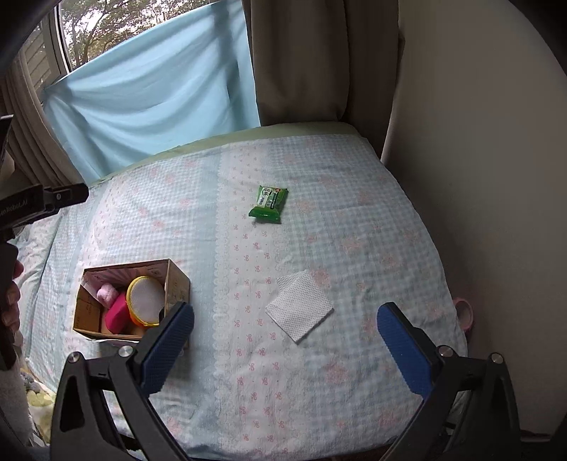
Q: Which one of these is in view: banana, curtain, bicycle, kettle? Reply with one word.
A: Curtain
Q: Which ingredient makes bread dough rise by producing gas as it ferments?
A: Yeast
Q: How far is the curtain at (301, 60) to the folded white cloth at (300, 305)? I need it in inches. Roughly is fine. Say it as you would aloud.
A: Thirty-two inches.
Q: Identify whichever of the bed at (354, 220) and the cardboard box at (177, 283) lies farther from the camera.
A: The bed.
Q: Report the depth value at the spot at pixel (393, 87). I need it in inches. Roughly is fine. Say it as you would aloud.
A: Twenty-five inches.
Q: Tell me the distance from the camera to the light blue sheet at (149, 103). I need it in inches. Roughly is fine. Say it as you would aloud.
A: Thirty inches.
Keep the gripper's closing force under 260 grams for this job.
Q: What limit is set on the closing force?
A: Under 260 grams
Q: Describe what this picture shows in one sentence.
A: A gripper's dark jaws frame a surface covered with a pale checked cloth, holding an open box of items, a green packet and a white square piece, with curtains behind.
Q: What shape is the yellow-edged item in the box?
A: Round
